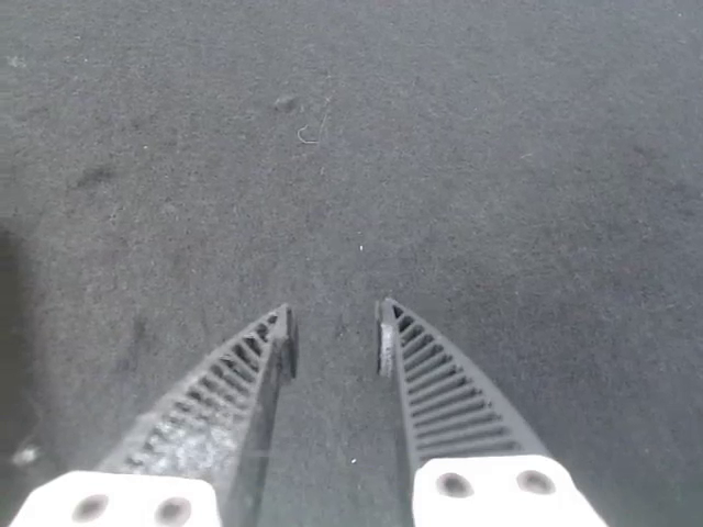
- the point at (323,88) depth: 0.226 m.
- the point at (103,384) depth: 0.175 m.
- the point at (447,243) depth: 0.189 m.
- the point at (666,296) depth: 0.174 m.
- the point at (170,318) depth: 0.184 m.
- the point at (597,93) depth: 0.213 m.
